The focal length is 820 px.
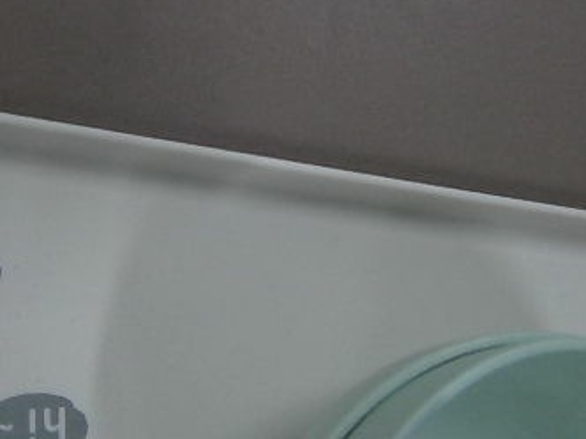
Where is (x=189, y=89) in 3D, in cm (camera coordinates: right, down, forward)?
(-3.0, -3.8, 23.5)

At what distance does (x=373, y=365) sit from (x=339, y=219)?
0.045m

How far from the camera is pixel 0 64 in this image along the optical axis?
219mm

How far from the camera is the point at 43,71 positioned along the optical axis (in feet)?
0.729

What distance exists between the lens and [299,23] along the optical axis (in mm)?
246

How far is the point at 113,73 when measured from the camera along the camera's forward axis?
0.749ft

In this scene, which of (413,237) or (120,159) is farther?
(413,237)

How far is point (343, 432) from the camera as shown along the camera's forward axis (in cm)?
19.3

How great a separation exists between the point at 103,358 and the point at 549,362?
0.382 ft

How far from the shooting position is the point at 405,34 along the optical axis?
25.8 centimetres

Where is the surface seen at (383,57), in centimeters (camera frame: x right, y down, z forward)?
(2.8, -5.1, 25.5)

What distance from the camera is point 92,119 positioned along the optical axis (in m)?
0.226

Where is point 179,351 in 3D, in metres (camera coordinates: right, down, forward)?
(-0.032, 0.037, 0.230)

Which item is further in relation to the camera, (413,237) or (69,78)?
(413,237)

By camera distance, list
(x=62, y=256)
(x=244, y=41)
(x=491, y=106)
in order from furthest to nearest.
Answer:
1. (x=491, y=106)
2. (x=244, y=41)
3. (x=62, y=256)

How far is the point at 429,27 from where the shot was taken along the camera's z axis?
0.261 metres

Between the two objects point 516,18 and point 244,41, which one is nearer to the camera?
point 244,41

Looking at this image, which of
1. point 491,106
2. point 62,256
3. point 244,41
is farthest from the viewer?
point 491,106

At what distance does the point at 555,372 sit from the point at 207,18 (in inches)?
5.35

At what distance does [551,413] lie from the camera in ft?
0.726

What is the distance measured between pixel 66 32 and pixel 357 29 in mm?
88

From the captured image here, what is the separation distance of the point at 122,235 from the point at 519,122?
5.25 inches
